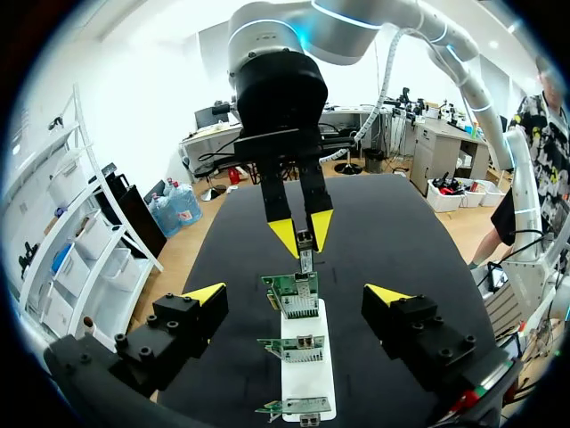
The depth of the point at (209,103) is 250 cm.
The point at (180,201) appears at a camera distance of 169 cm.
Of the two, the point at (140,282) and the point at (175,221), the farther is the point at (175,221).
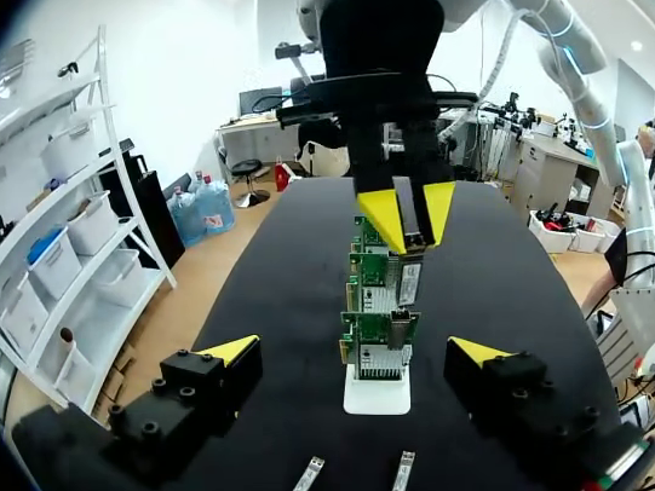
The depth of the point at (248,248) is 54 cm.
The point at (333,316) appears at a camera distance of 38 cm.
Of the two, the point at (304,315) and the point at (379,122), the farther is the point at (304,315).
